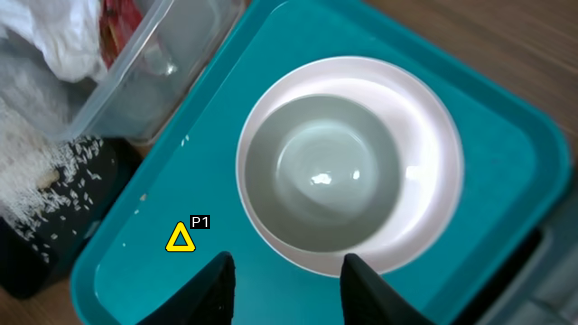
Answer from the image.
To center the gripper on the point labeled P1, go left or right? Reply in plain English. Left.
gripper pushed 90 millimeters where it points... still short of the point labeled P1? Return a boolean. true
